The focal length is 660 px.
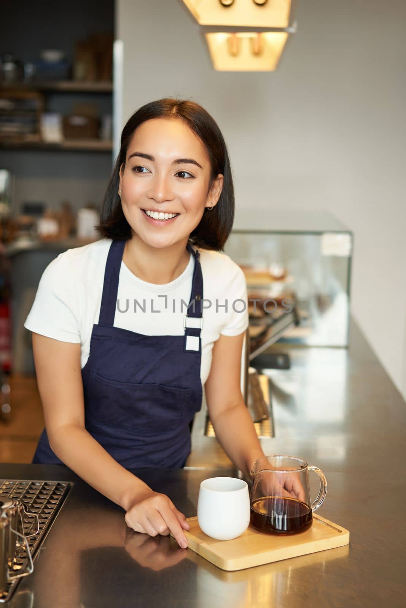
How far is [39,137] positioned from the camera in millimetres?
4547

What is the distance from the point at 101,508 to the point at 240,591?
33 cm

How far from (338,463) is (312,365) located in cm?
81

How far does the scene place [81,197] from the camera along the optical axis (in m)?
4.96

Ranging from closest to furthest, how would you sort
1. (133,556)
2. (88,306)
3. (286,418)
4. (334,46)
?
(133,556) < (88,306) < (286,418) < (334,46)

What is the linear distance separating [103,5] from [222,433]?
4.30m

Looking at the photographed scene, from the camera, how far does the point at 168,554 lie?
36.4 inches

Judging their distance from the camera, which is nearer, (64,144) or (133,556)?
(133,556)

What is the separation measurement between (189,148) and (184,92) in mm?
2026

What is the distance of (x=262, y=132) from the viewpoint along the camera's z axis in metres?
3.25

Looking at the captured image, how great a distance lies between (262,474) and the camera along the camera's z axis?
951mm

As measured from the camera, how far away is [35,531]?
97 centimetres

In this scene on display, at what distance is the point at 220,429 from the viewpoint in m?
1.38

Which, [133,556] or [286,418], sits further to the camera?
[286,418]

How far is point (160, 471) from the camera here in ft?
4.10

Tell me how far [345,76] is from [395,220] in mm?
745

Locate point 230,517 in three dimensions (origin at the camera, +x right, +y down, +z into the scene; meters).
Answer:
(0.04, 0.29, 0.91)

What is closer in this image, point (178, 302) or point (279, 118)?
point (178, 302)

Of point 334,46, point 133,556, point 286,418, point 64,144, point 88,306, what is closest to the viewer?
point 133,556

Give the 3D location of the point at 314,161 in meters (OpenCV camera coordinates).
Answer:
(0.55, -0.71, 3.28)

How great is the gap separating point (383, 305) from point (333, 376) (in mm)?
1421

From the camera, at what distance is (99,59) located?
4.60m

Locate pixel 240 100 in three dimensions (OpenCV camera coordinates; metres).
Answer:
(0.18, -0.99, 3.21)
